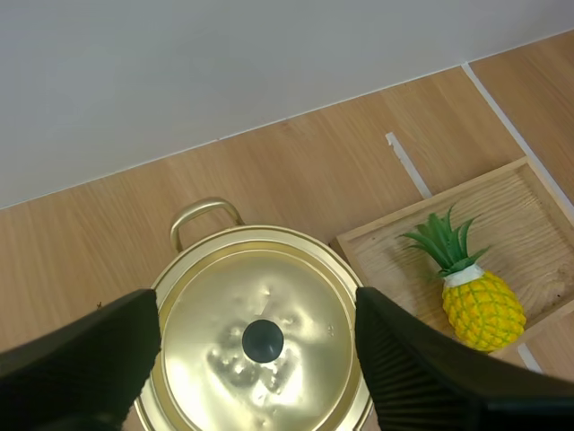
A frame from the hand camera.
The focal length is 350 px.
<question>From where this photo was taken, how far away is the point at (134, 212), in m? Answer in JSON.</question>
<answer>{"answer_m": 0.334}</answer>
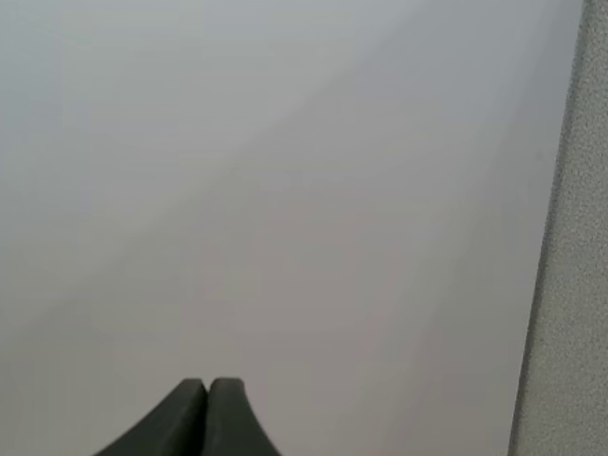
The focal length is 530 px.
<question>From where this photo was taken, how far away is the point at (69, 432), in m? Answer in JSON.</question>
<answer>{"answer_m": 0.375}</answer>
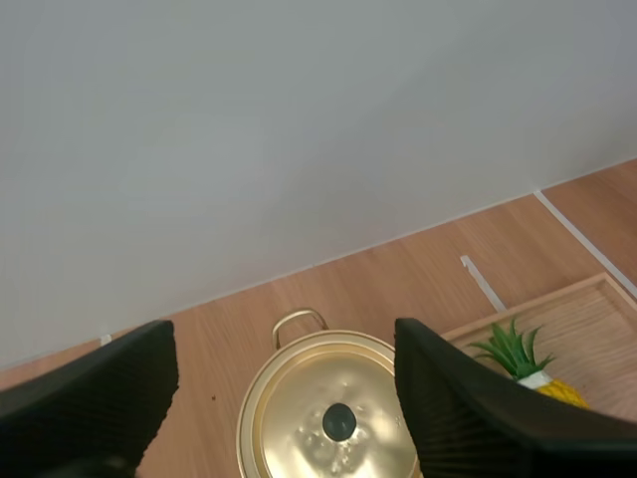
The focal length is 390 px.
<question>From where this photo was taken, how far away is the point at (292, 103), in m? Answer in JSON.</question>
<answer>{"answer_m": 0.297}</answer>
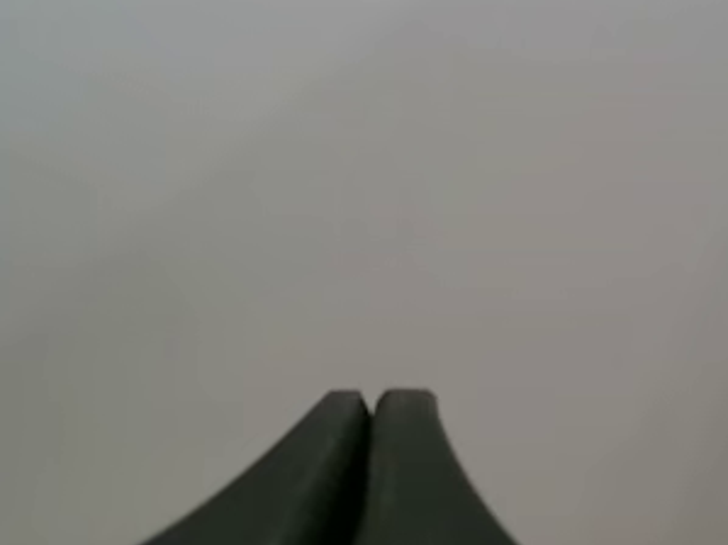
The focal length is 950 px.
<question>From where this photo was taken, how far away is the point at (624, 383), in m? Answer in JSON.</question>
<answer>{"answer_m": 0.450}</answer>
